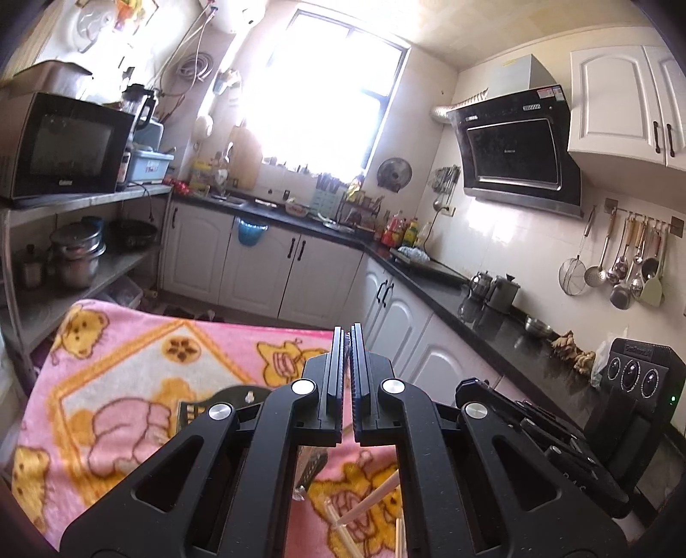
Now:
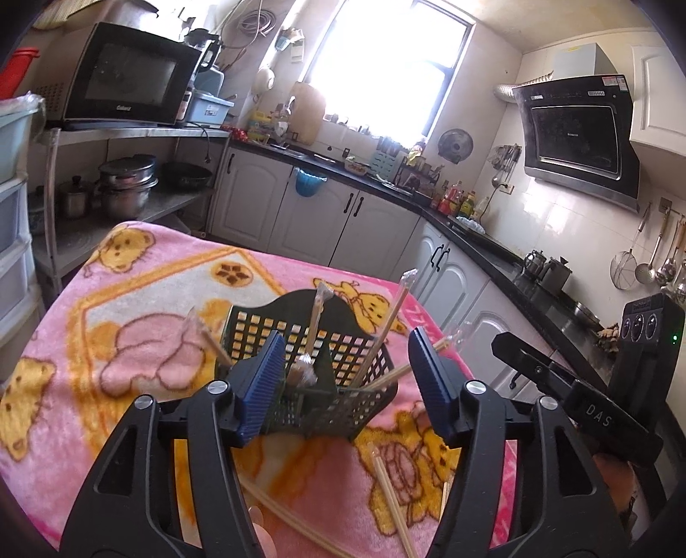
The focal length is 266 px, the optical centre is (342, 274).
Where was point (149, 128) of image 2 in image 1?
[92, 197]
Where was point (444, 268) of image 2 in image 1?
[390, 303]
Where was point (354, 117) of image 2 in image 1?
[293, 159]
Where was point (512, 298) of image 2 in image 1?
[456, 330]
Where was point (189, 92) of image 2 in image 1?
[128, 153]
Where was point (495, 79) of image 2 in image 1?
[432, 101]
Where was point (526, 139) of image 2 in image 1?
[464, 161]
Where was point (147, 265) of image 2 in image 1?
[105, 348]
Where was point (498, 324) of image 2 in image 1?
[446, 356]
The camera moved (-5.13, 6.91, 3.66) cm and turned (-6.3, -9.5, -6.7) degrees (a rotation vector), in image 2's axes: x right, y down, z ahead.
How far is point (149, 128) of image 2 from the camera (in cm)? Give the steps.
Match in image 1: (92, 197)
Lens distortion: too large to triangulate
Depth ≈ 58.5 cm
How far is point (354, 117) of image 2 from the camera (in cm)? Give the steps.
Match in image 1: (293, 159)
Lens distortion: too large to triangulate
Depth ≈ 184.8 cm
